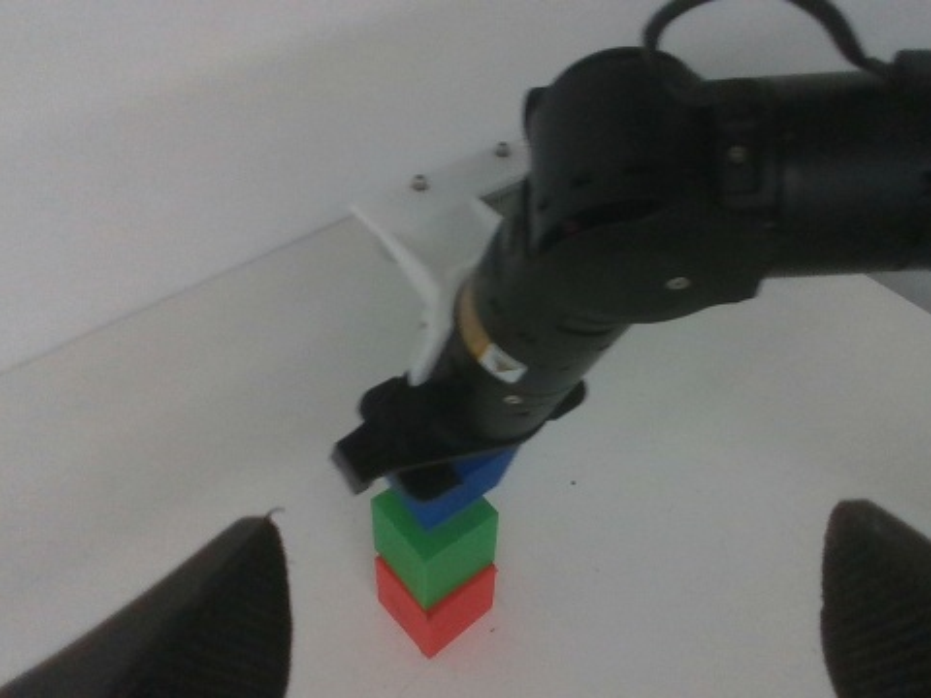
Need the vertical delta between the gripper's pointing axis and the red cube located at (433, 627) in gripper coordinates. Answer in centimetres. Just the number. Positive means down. +25.2
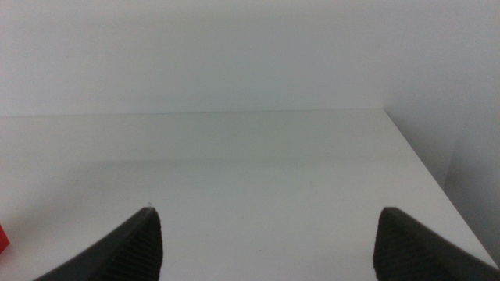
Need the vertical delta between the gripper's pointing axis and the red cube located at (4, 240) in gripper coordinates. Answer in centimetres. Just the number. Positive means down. +15.0
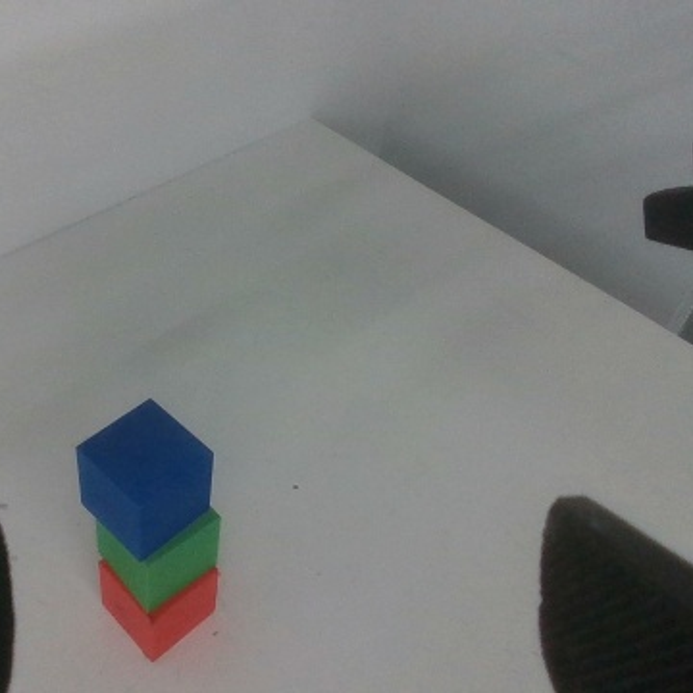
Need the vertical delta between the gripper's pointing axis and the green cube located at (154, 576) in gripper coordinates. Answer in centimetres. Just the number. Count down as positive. +20.4
